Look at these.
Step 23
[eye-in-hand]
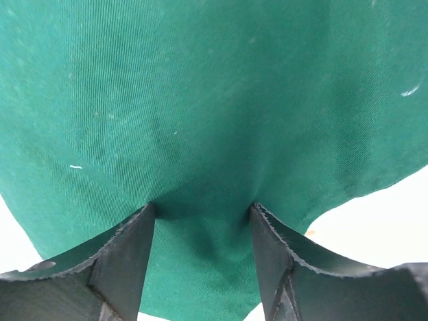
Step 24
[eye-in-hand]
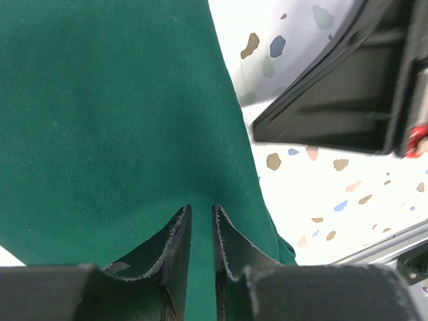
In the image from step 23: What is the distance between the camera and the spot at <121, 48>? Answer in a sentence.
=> From the lens, the spot at <121, 48> is about 0.102 metres away.
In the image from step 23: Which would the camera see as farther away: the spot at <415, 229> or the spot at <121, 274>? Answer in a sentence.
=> Depth comparison of the spot at <415, 229> and the spot at <121, 274>: the farther is the spot at <415, 229>.
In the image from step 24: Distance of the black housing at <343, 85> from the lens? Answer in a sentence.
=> The distance from the camera to the black housing at <343, 85> is 0.147 metres.
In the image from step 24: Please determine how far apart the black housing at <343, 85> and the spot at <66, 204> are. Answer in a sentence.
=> The Euclidean distance from the black housing at <343, 85> to the spot at <66, 204> measures 0.164 metres.
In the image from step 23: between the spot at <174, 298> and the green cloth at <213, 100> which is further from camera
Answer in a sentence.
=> Of the pair the spot at <174, 298> and the green cloth at <213, 100>, the one farther out is the spot at <174, 298>.
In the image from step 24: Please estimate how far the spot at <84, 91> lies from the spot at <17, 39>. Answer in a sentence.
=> The distance from the spot at <84, 91> to the spot at <17, 39> is 0.035 metres.
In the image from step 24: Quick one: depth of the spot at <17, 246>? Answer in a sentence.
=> The spot at <17, 246> appears at a camera distance of 0.148 metres.
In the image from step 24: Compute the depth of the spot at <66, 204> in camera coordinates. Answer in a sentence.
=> The depth of the spot at <66, 204> is 0.141 metres.
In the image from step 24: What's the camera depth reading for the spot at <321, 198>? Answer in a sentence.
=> Along the camera's viewing axis, the spot at <321, 198> is 0.285 metres out.
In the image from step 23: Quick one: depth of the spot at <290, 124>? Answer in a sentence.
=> The distance between the camera and the spot at <290, 124> comes out to 0.125 metres.
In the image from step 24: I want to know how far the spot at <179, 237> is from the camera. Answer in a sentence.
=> The estimated depth of the spot at <179, 237> from the camera is 0.099 metres.
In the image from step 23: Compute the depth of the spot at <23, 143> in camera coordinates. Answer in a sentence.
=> From where the picture was taken, the spot at <23, 143> is about 0.143 metres away.
